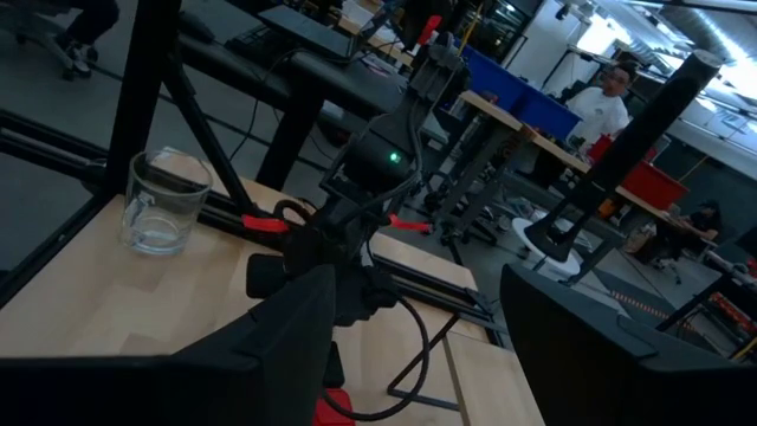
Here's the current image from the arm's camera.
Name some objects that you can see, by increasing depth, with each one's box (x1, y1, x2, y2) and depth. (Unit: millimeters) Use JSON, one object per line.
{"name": "clear drinking glass", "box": [121, 149, 212, 254], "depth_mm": 496}
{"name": "black keyboard", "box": [225, 26, 298, 66], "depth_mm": 1007}
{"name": "black laptop", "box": [258, 1, 401, 62], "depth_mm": 1046}
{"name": "white round stool", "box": [512, 218, 580, 279], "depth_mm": 1877}
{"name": "blue plastic bin", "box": [510, 86, 581, 141], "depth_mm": 2540}
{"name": "red plastic object", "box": [587, 135, 688, 211], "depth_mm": 2583}

